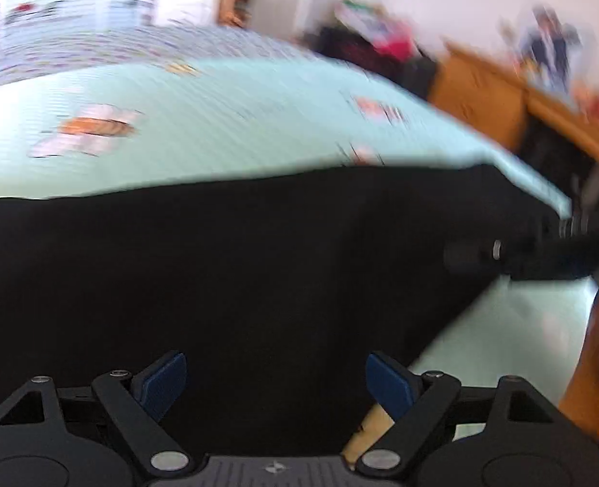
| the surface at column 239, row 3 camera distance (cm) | 294 |
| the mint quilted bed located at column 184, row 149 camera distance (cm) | 40 |
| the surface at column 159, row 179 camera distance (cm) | 34 |
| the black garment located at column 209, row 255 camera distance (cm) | 25 |
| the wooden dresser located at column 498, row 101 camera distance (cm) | 123 |
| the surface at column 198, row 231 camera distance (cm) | 26 |
